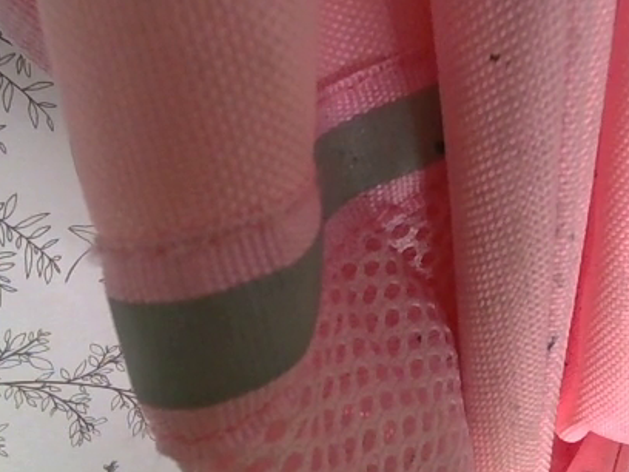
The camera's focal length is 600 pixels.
### The surface at [403, 397] — depth (cm)? Format: JSON
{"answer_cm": 6.8}

### The surface at [196, 77] — depth (cm)? Format: JSON
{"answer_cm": 5.0}

### The surface at [437, 156] — depth (cm)? Format: JSON
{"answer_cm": 7.8}

### The surface at [461, 233] — depth (cm)? Format: JSON
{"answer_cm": 7.8}

### The surface at [423, 118] — depth (cm)? Format: JSON
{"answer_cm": 7.7}

### The surface at [498, 80] — depth (cm)? Format: JSON
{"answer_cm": 7.0}

### Please tell me the depth of the surface at [79, 279] as seen from the camera. Give it in cm. Format: JSON
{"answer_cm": 16.5}

### I want to know how far the surface at [437, 156] is from the surface at [461, 233]. Give it in cm. Format: JSON
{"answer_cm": 1.0}

